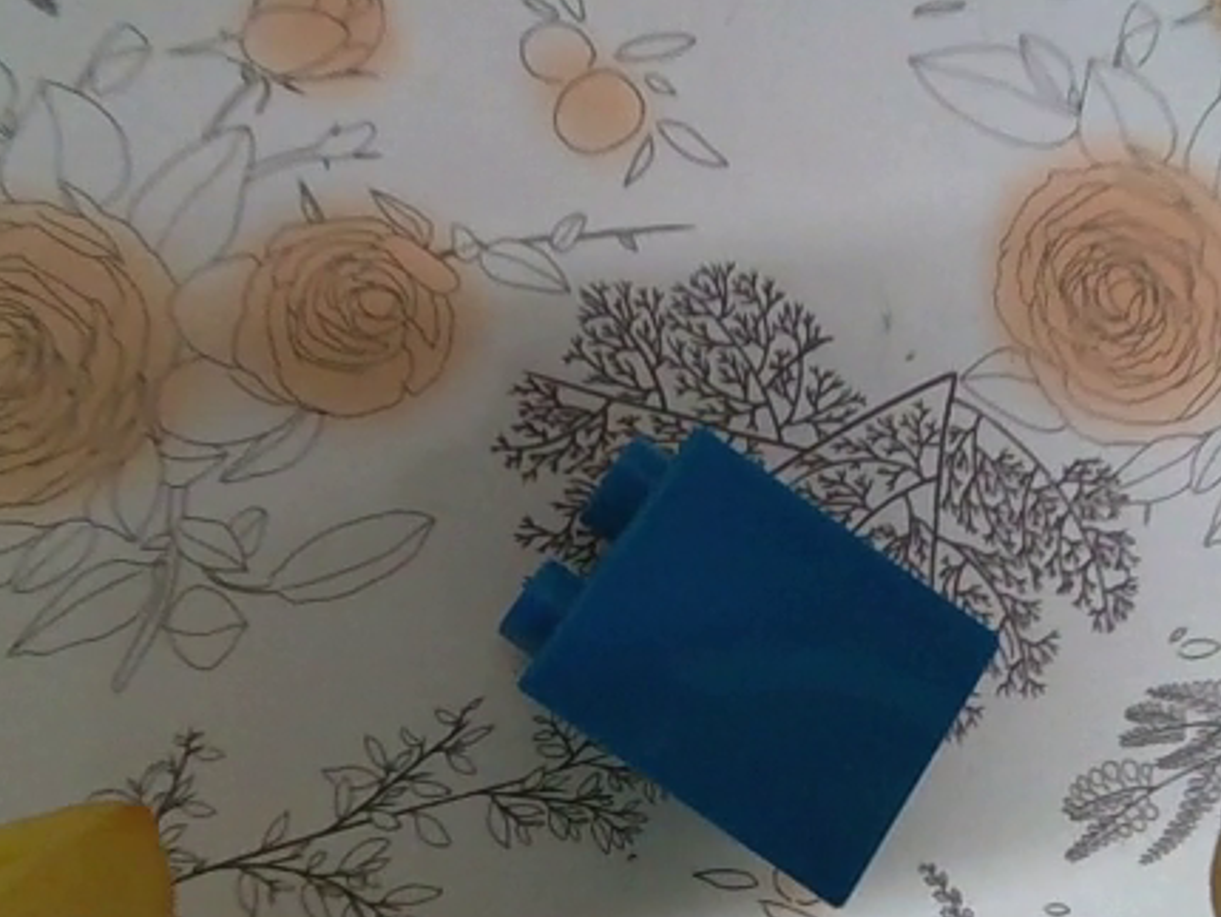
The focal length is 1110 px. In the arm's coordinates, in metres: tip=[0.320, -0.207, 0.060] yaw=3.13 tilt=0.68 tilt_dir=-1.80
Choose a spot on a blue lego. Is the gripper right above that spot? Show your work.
Blue lego: at (751, 662)
Going straight down, the gripper lands at: (630, 798)
Gap right in the image ≈ 0.009 m
Gap up in the image ≈ 0.015 m
Image right, in the arm's axes = (cos(yaw), sin(yaw)) = (cos(3.13), sin(3.13)) = (-1.000, 0.012)
Image up, in the arm's axes = (-sin(yaw), cos(yaw)) = (-0.012, -1.000)
Move = gap right × image right + gap up × image up = 0.009 × (-1.000, 0.012) + 0.015 × (-0.012, -1.000) = (-0.009, -0.015) m
Goal = tip + move = (0.320, -0.207) + (-0.009, -0.015) = (0.311, -0.222) m
Distance to move = √((-0.009)² + (-0.015)²) = 0.017 m
Lined up (within 0.02 m)? 0.017 < 0.02, so yes
